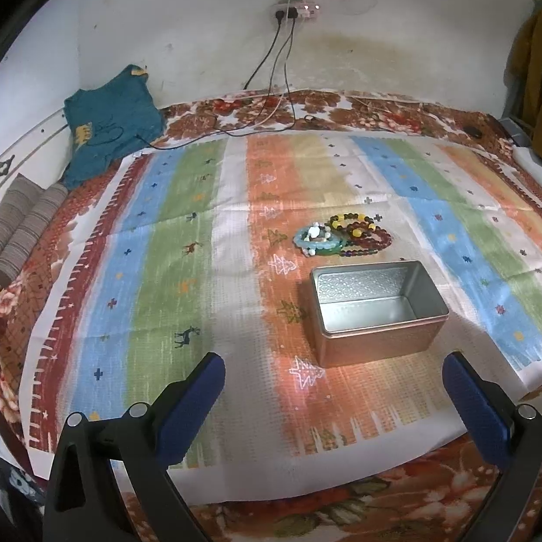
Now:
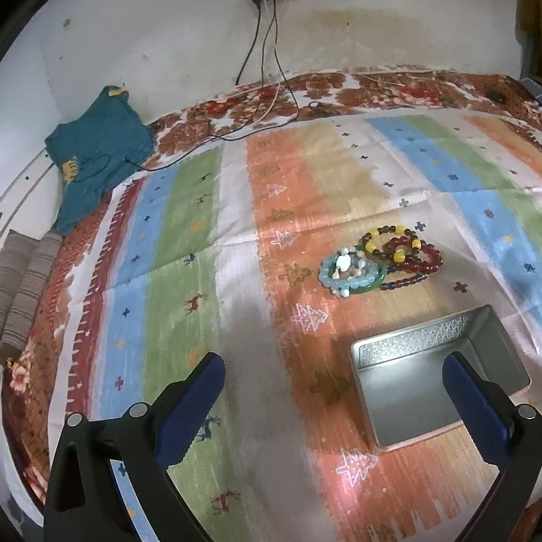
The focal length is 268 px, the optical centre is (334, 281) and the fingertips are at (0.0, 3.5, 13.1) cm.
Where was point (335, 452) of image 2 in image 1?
[290, 357]
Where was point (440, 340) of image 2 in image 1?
[383, 293]
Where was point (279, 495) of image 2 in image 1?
[239, 390]
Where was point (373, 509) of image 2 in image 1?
[318, 413]
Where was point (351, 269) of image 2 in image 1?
[319, 237]
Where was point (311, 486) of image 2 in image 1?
[267, 380]
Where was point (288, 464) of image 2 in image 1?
[250, 362]
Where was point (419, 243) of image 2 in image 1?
[375, 226]
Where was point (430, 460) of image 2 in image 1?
[368, 378]
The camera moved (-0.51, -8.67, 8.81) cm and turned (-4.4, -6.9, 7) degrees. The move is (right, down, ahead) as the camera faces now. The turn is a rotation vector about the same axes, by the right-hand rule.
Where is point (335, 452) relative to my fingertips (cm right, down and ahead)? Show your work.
Same point in image 1: (290, 357)
Lens distortion: too large to triangulate
Estimated depth: about 20.4 cm
Right of the camera: about 0.1 cm
Down from the camera: about 15.3 cm
Offset = (right, down, depth) - fingertips = (0.1, 15.3, 20.4) - (0.0, 3.5, 13.1) = (0.1, 11.8, 7.3) cm
Between the fingers? no
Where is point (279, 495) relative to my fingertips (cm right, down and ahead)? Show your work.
Same point in image 1: (239, 390)
Lens distortion: too large to triangulate
Estimated depth: about 17.9 cm
Right of the camera: about -4.9 cm
Down from the camera: about 19.2 cm
Offset = (right, down, depth) - fingertips = (-4.9, 19.2, 17.9) - (0.0, 3.5, 13.1) = (-4.9, 15.7, 4.8) cm
Between the fingers? no
